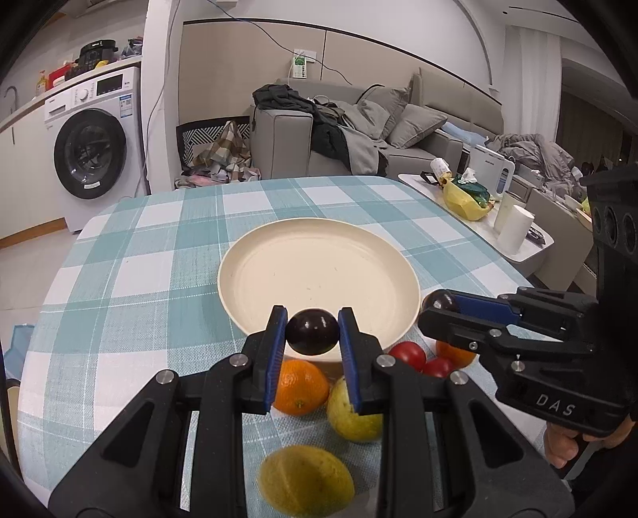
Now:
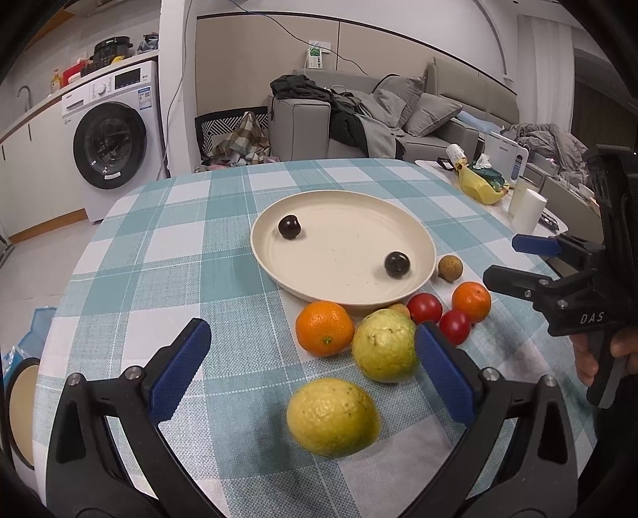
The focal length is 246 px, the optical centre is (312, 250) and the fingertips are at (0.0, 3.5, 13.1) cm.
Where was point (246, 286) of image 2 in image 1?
[214, 330]
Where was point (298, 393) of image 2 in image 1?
[268, 463]
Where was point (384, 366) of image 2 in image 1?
[362, 432]
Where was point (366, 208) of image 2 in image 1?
[345, 238]
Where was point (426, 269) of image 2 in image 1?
[410, 312]
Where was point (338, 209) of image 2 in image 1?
[314, 239]
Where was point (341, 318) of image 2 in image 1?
[315, 380]
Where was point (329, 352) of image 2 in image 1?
[303, 412]
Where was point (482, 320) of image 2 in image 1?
[467, 364]
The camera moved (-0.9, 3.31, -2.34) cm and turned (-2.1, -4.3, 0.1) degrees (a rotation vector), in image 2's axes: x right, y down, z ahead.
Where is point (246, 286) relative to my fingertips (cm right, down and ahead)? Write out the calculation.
In image 1: (214, 330)
Lens distortion: too large to triangulate
Estimated depth ≈ 24.8 cm
Right of the camera ≈ -6.9 cm
Down from the camera ≈ 3.7 cm
Offset = (right, down, depth) − fingertips = (-6.9, 3.7, 24.8) − (0.0, 3.5, 13.1) = (-6.9, 0.2, 11.7) cm
Between the fingers? no
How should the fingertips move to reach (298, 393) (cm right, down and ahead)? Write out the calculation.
In image 1: (268, 463)
Lens distortion: too large to triangulate
Estimated depth ≈ 12.8 cm
Right of the camera ≈ -0.8 cm
Down from the camera ≈ 8.5 cm
Offset = (right, down, depth) − fingertips = (-0.8, 8.5, 12.8) − (0.0, 3.5, 13.1) = (-0.8, 5.0, -0.3) cm
Between the fingers? no
